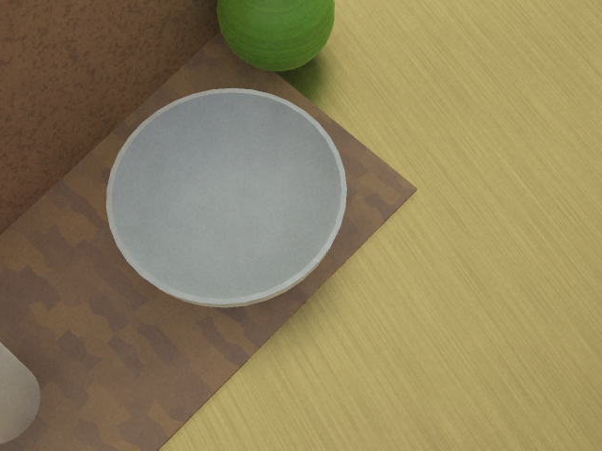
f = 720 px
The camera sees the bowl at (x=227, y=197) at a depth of 45.3 cm.
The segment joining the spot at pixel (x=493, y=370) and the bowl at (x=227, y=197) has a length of 19.3 cm.
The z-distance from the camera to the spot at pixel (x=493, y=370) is 41.4 cm.
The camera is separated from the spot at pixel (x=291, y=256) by 43.0 cm.
